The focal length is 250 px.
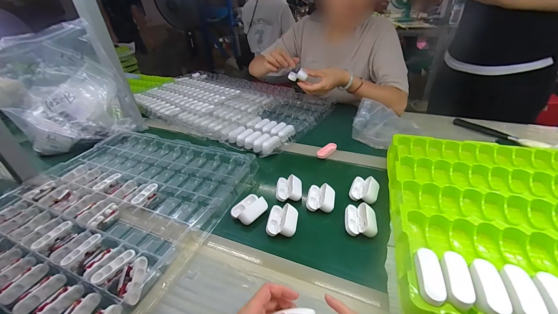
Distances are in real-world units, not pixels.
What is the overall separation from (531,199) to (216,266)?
1.684 feet

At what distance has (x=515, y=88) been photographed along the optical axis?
89.5 cm

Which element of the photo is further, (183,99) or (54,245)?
(183,99)

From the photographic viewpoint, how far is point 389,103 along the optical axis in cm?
77.5

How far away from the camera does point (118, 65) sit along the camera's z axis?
0.808m

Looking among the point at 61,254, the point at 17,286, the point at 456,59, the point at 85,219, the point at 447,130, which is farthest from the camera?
the point at 456,59

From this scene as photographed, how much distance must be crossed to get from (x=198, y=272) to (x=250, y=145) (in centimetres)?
37.4

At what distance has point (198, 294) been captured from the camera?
14.57 inches

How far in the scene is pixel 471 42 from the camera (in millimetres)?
955

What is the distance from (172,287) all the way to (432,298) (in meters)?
0.347

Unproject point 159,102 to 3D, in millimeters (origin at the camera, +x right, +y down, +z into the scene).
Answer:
(-436, -200, 922)

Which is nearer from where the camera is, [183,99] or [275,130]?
[275,130]

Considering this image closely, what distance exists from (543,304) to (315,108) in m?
0.702

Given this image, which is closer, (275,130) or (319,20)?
(275,130)

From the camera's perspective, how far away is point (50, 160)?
29.01 inches

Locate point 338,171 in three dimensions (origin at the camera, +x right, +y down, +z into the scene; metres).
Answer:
(0.150, 0.038, 0.644)

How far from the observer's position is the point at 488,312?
267 millimetres

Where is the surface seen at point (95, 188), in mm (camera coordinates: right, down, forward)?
(-400, 68, 549)

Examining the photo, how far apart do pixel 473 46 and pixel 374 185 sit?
0.839 metres

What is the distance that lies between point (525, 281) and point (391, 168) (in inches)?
10.02

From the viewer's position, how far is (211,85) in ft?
3.412

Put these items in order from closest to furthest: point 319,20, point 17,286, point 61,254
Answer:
1. point 17,286
2. point 61,254
3. point 319,20

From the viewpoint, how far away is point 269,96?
36.11 inches
